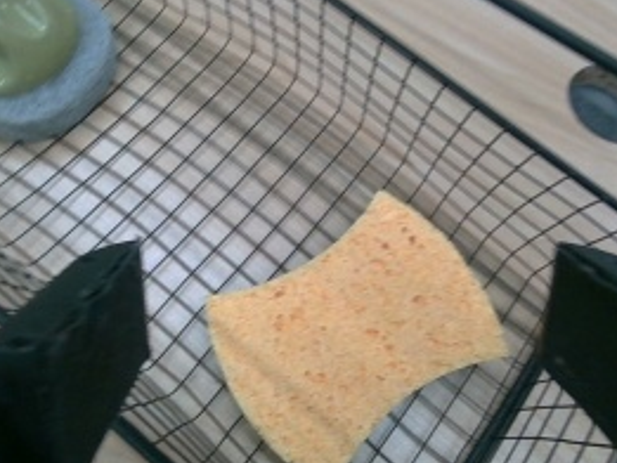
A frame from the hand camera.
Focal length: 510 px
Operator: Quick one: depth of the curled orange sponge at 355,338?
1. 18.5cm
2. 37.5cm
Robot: 1.
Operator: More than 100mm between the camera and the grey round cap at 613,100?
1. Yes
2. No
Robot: 1.
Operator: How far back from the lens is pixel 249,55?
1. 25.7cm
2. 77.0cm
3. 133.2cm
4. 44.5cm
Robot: 1.
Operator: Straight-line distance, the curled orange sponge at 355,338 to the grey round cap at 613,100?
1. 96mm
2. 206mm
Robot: 2.
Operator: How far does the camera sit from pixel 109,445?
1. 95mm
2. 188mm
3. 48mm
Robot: 2.
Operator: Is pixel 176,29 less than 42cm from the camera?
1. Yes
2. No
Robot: 1.
